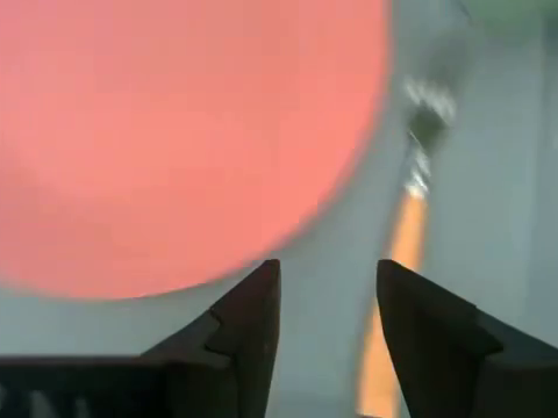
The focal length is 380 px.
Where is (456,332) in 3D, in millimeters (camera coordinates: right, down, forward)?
(30, 21, 63)

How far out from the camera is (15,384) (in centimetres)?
3.5

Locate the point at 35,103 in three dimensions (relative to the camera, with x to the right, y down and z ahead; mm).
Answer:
(-108, -47, 172)

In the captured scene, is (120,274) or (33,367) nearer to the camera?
(33,367)

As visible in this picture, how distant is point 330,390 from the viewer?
182mm

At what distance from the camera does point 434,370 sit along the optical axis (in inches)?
2.76

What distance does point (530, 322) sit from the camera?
18.7cm

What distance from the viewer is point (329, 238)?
184mm

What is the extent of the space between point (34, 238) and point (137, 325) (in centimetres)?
5.8

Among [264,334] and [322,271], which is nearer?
[264,334]

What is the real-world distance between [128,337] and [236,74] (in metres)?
0.132

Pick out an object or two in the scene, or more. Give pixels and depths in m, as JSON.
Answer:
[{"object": "orange-handled fork", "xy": [402, 237], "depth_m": 0.182}]

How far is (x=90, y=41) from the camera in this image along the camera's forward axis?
0.175 metres

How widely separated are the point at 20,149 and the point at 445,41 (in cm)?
21.1

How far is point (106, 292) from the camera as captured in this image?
0.515ft

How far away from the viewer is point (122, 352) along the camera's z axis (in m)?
0.176

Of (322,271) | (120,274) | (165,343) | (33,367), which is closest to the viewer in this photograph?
(33,367)

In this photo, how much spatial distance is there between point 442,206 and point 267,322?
14.3 centimetres
